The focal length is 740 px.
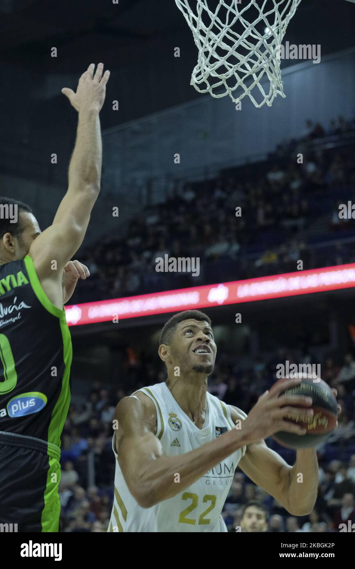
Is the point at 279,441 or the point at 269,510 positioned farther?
the point at 269,510

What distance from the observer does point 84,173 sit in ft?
9.80

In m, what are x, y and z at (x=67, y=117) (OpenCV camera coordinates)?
(-2.59, -3.94, 17.42)

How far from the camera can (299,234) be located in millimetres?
13156

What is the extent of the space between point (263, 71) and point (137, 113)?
46.3 ft

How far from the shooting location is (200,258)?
13.5 meters

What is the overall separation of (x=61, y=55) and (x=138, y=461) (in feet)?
49.4

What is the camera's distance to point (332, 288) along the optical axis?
10.7 m

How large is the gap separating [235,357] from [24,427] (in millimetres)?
10991

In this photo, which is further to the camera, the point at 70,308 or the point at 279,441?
the point at 70,308

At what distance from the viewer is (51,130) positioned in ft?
56.8

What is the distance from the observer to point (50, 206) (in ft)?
56.4

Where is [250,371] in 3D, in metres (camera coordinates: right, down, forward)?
(1.23, 1.46, 12.43)

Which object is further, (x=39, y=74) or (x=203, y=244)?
(x=39, y=74)

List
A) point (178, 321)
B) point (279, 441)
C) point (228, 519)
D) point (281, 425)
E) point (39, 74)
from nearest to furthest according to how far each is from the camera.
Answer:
point (281, 425) < point (279, 441) < point (178, 321) < point (228, 519) < point (39, 74)

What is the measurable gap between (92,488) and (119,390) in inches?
144

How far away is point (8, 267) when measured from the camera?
10.1ft

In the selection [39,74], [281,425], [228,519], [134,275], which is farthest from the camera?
[39,74]

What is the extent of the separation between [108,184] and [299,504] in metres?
14.9

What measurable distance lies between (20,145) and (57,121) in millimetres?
1051

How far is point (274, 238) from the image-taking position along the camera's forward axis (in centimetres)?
1352

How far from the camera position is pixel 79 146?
3029 millimetres

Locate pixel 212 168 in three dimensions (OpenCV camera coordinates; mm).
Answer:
(810, -2727, 17266)
